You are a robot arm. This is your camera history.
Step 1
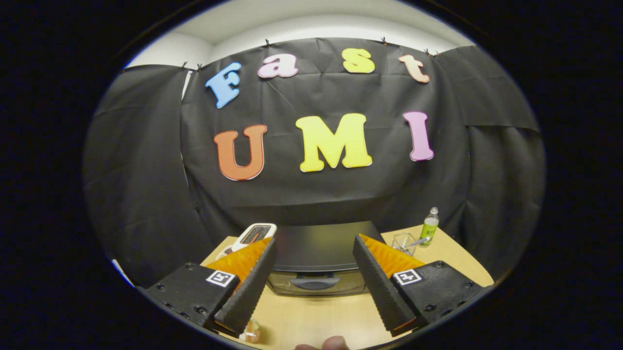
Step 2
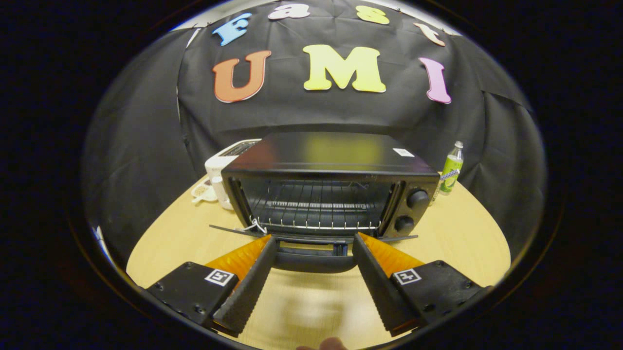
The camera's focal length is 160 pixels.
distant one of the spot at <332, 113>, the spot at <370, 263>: spot at <332, 113>
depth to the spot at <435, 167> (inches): 27.1
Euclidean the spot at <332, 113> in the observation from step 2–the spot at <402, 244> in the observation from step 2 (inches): 23.2
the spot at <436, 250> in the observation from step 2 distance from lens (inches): 9.8
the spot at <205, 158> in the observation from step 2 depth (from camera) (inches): 26.9
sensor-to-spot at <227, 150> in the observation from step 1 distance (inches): 28.4
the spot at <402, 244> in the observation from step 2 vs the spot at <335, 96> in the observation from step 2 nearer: spot at <402, 244> in the observation from step 2
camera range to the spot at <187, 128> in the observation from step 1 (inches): 25.7
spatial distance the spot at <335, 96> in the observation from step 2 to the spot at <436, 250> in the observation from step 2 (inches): 27.6
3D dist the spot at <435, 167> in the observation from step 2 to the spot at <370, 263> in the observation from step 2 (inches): 34.4
